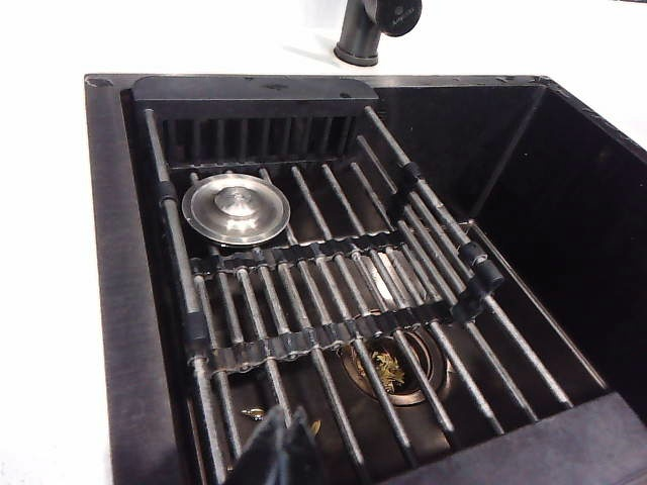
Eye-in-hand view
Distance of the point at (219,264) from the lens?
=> 34.3 centimeters
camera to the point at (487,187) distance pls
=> 61.2 centimeters
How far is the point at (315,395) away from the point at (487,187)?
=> 36.0 centimeters
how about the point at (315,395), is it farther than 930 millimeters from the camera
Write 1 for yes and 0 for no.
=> 0
